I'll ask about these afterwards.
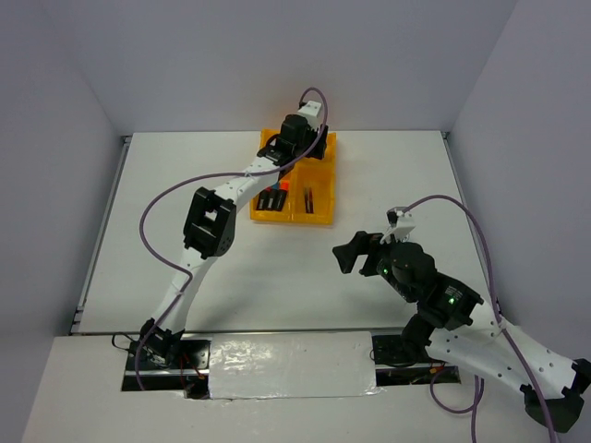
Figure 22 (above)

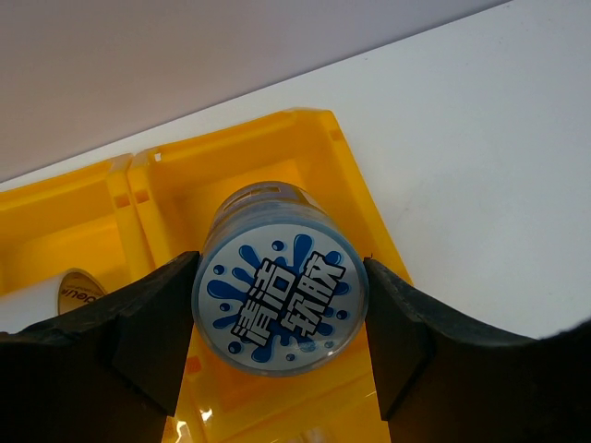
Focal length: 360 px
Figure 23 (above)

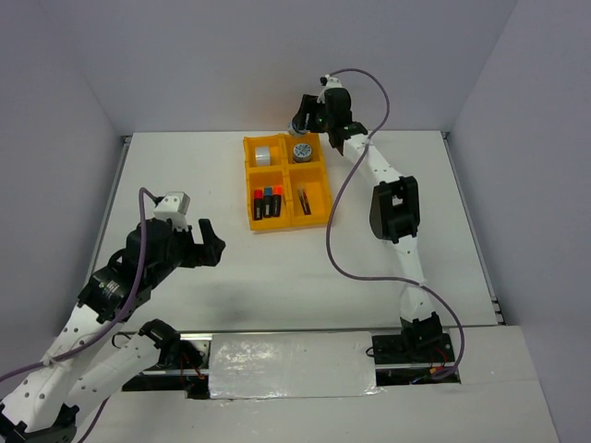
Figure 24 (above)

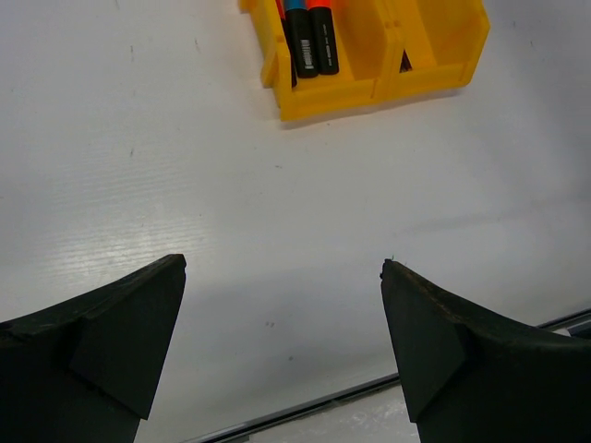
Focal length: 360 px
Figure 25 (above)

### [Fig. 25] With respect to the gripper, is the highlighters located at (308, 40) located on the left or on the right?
right

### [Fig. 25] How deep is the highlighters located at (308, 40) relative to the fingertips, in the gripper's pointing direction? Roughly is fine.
Looks like 13 in.

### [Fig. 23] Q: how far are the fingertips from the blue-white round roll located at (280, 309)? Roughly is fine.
Looks like 1 in.

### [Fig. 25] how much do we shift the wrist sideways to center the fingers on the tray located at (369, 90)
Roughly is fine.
About 3 in right.

